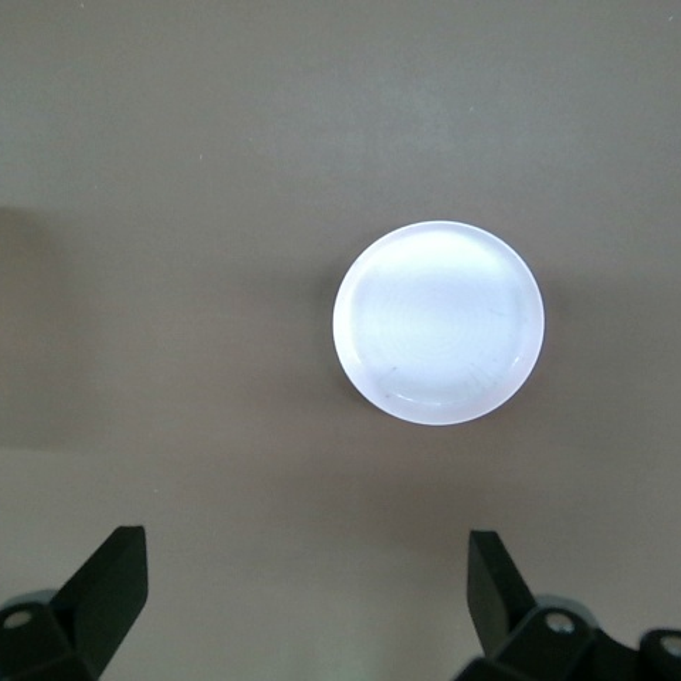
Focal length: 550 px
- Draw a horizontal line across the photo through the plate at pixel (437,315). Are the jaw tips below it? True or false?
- True.
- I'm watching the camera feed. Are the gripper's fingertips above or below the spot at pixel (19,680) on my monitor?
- The gripper's fingertips appear above the spot at pixel (19,680) in the 2D image.
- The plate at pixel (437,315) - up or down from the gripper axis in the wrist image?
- In the picture, up.
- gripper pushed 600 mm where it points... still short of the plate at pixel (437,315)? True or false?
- false
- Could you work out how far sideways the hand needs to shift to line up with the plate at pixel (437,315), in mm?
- For the plate at pixel (437,315): 95 mm right.
